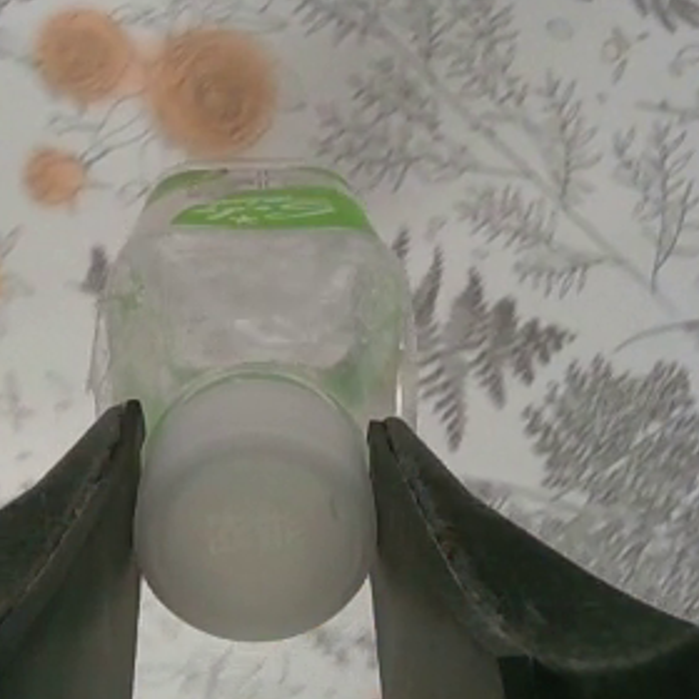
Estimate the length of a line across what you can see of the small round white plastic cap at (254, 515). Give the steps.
Physical span ≈ 3.5 cm
Edges: (254, 375), (254, 640)
Span in the image = 640 − 375 = 265 px
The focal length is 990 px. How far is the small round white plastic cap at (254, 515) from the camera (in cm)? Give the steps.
Distance from the camera = focal length × physical span / span in the image = 990 × 3.5 / 265 = 13.1 cm
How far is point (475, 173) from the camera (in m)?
0.304
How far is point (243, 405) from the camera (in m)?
0.131
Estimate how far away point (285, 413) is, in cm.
13.1
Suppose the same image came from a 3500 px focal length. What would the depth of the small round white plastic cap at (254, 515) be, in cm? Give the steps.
Distance from the camera = focal length × physical span / span in the image = 3500 × 3.5 / 265 = 46.2 cm
